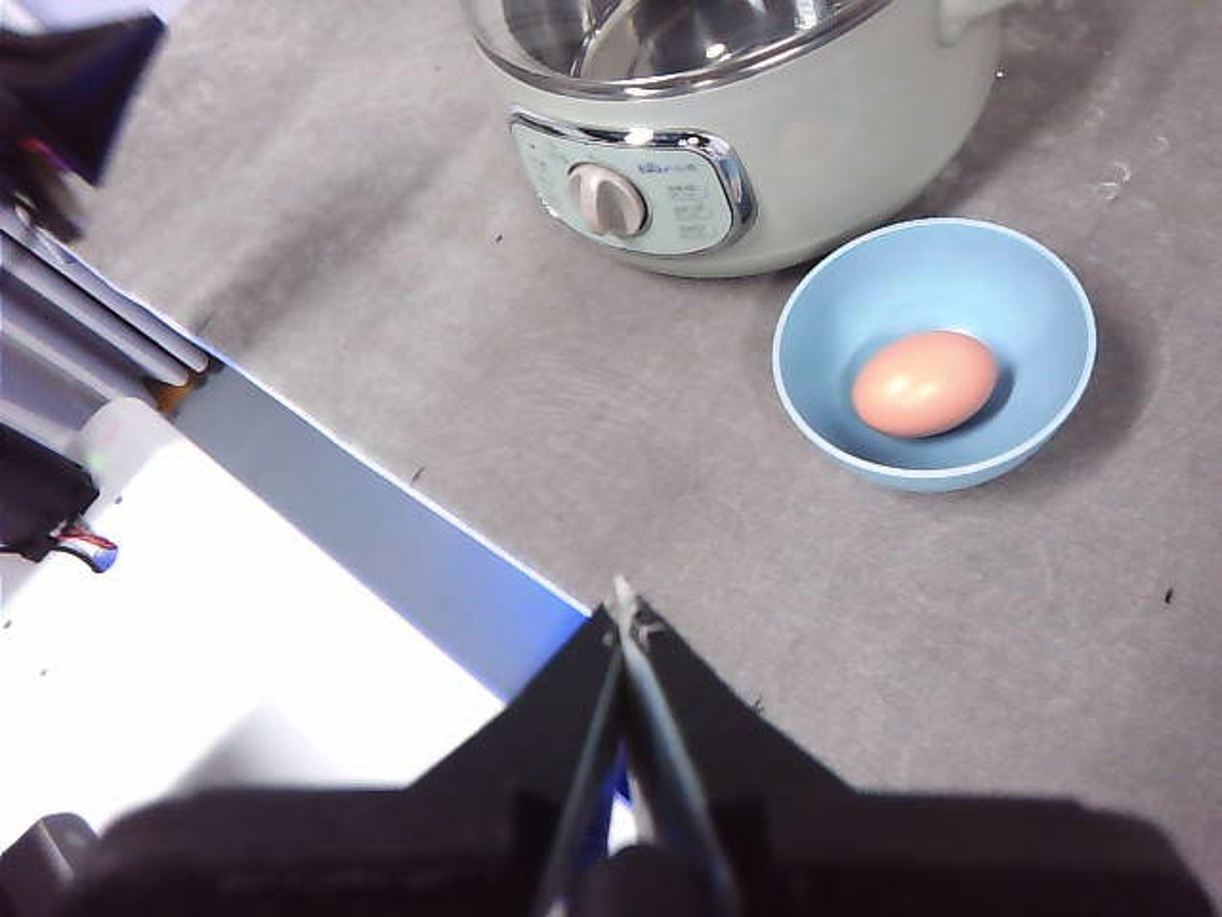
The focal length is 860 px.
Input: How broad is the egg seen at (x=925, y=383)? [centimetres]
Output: 5.8cm
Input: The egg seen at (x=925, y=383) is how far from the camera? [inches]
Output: 13.9in
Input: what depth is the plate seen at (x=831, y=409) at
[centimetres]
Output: 37.8cm
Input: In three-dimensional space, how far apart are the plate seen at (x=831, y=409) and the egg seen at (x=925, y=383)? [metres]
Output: 0.042m
